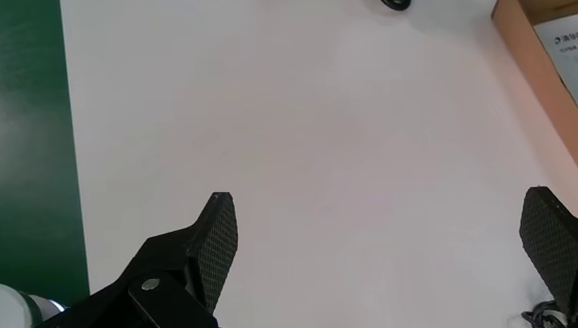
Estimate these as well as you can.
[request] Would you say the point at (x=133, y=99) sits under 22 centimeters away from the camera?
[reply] no
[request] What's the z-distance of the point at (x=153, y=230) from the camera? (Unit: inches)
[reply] 13.0 inches
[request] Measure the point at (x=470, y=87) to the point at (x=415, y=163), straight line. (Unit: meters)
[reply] 0.088 meters
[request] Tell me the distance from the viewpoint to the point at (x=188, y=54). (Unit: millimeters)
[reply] 399 millimeters
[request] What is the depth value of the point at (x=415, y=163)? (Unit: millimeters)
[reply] 338 millimeters
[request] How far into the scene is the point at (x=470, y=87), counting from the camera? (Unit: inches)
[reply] 14.4 inches
